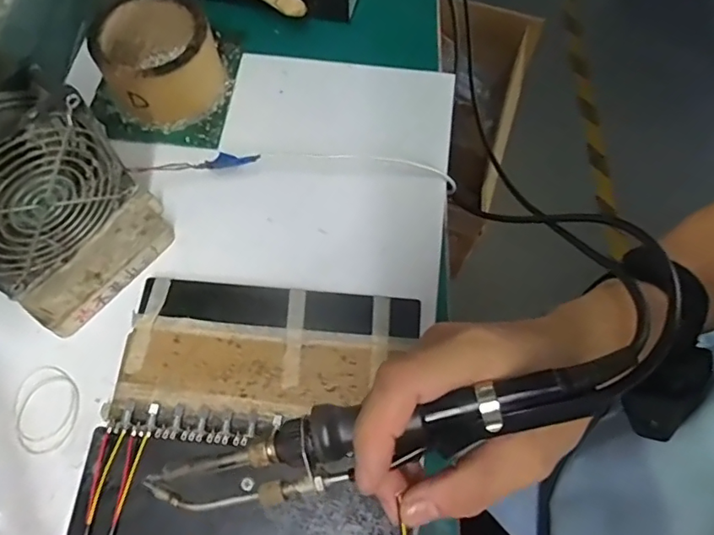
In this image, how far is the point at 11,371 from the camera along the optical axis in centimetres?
37.4

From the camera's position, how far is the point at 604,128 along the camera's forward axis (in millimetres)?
1554

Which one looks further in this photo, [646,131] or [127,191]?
[646,131]

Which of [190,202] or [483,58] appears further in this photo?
[483,58]

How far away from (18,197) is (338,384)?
0.237m

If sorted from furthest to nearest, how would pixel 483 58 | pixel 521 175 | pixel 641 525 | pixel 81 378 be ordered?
pixel 521 175, pixel 483 58, pixel 81 378, pixel 641 525

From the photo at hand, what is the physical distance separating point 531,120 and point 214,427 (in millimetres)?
1295

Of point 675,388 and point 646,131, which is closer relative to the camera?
point 675,388

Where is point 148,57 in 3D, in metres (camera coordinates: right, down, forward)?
(-0.195, -0.196, 0.491)

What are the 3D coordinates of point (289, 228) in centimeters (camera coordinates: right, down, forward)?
(-5.6, -3.2, 42.9)

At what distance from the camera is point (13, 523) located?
0.337 metres

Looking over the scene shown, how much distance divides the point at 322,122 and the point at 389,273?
0.155 m

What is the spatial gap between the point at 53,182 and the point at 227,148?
154mm

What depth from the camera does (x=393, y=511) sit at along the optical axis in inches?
8.80

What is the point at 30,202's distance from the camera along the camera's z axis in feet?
1.088

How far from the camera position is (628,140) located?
5.282ft

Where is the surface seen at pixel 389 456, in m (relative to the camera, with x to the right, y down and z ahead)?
(0.012, 0.071, 0.197)

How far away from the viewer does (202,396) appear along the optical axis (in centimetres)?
36.4

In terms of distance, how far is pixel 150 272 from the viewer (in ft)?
1.332

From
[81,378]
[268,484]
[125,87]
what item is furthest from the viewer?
[125,87]

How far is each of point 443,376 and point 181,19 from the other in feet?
1.409

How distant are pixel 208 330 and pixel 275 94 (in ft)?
0.746

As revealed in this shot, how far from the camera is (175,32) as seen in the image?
48.8cm
